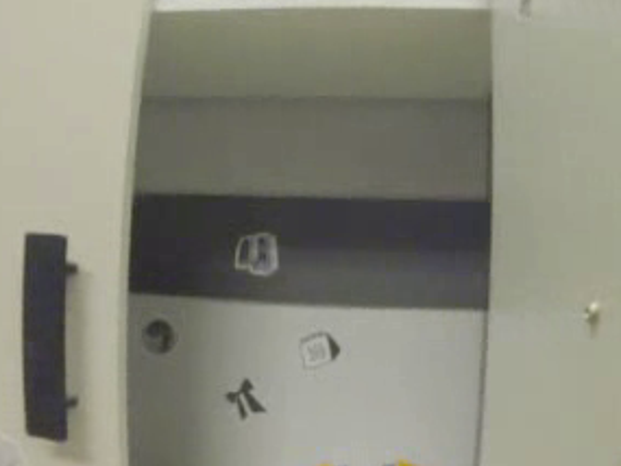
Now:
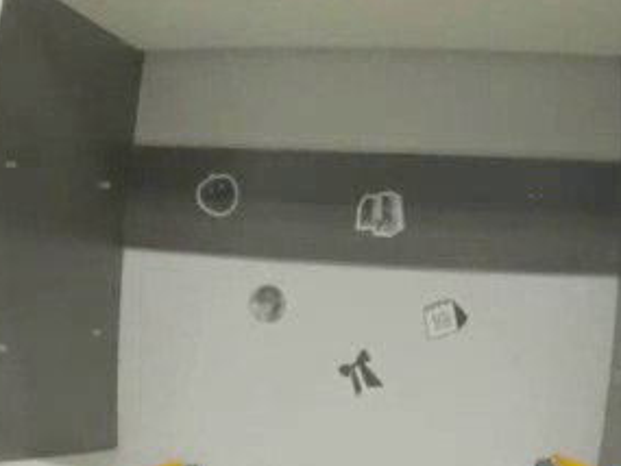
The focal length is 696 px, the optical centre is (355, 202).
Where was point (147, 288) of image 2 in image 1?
hidden
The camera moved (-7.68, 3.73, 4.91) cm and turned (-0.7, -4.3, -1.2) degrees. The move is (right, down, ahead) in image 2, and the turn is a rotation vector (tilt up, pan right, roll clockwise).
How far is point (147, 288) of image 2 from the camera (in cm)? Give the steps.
Match in image 1: hidden, so can't triangulate
Depth by eye ≈ 73.4 cm
